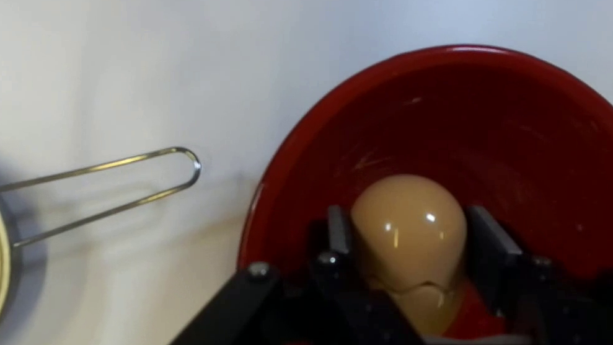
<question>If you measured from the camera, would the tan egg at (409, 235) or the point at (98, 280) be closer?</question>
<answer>tan egg at (409, 235)</answer>
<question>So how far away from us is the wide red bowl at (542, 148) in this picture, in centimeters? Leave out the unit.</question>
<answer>18.2</answer>
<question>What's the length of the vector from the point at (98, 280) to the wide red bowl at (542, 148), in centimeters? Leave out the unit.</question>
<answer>19.2</answer>
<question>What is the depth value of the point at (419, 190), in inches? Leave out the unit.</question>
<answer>6.1</answer>
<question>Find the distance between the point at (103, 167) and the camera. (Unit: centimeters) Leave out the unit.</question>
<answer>19.3</answer>
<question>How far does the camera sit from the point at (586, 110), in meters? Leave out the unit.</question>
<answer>0.162</answer>
